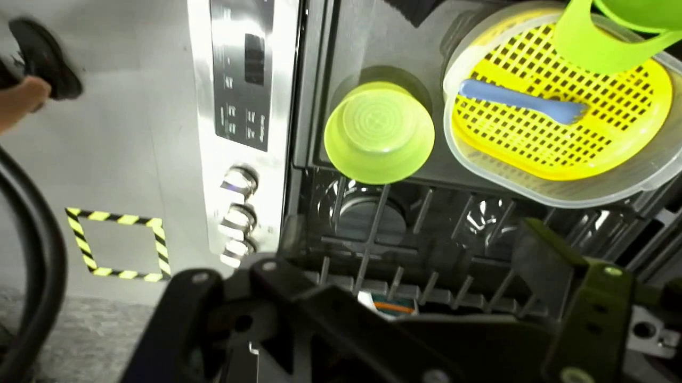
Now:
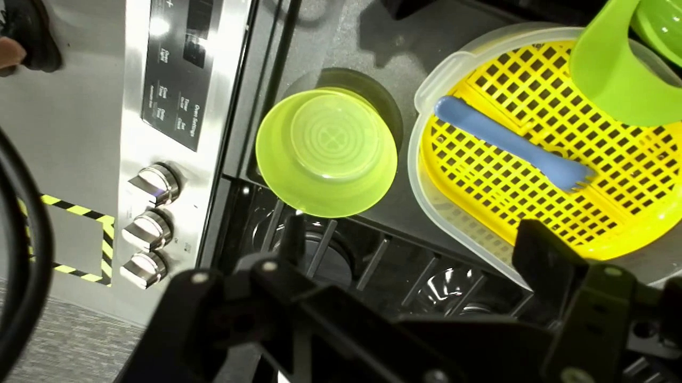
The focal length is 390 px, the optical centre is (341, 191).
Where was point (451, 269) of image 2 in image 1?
[483, 202]
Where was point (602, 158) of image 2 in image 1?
[591, 94]
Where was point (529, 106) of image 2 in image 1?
[529, 67]
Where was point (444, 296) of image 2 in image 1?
[482, 225]
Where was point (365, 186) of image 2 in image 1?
[410, 153]
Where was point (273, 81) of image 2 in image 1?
[324, 87]
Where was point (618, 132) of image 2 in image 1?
[600, 73]
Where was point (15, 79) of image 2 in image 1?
[44, 112]
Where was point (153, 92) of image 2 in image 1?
[223, 112]
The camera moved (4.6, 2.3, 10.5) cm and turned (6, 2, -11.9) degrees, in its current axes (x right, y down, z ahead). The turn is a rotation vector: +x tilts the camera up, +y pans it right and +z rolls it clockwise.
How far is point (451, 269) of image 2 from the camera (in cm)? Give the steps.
Same point in image 1: (483, 202)
Lens distortion: small
Without the rotation = (483, 202) rotated by (-6, -2, 11.9) degrees = (460, 270)
Disparity in x = 460 - 451 = 9 px, too small to triangulate
Depth by eye ~ 44.8 cm
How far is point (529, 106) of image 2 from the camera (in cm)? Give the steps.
Same point in image 1: (529, 67)
Lens distortion: small
Without the rotation = (529, 67) rotated by (-6, -2, 11.9) degrees = (525, 150)
Disparity in y = 150 - 106 = 44 px
Pixels from centre = 150 - 191 = -41 px
Depth = (focal length * move down - pixels from centre * move ahead) / disparity = (390 * 2.3 - (-41) * 10.5) / 44 = (897 - (-430.5)) / 44 = 1327.5 / 44 = 30.2 cm
